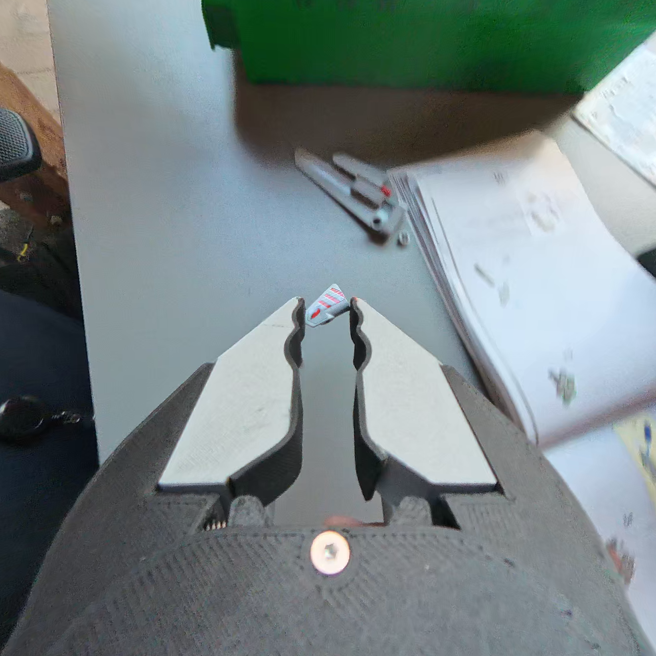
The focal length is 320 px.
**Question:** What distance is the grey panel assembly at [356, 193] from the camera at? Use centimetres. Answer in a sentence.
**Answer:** Looking through the camera, the grey panel assembly at [356, 193] is about 21.8cm away.

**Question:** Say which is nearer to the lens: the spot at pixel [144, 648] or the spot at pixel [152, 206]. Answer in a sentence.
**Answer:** Between the spot at pixel [144, 648] and the spot at pixel [152, 206], the lens is nearest to the spot at pixel [144, 648].

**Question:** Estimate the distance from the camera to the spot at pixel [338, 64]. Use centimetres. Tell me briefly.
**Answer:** The scene depth at the spot at pixel [338, 64] is 21.9cm.

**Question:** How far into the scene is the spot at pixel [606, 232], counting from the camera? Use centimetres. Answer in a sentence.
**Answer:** As far as I can tell, the spot at pixel [606, 232] is 22.5cm from the camera.

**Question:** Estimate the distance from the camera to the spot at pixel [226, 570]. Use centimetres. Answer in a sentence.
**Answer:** Looking through the camera, the spot at pixel [226, 570] is about 4.7cm away.

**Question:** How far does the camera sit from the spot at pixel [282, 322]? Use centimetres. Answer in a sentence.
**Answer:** Relative to the camera, the spot at pixel [282, 322] sits at a depth of 11.4cm.

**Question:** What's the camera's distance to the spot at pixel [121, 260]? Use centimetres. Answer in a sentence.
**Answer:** The spot at pixel [121, 260] lies at roughly 19.7cm from the camera.

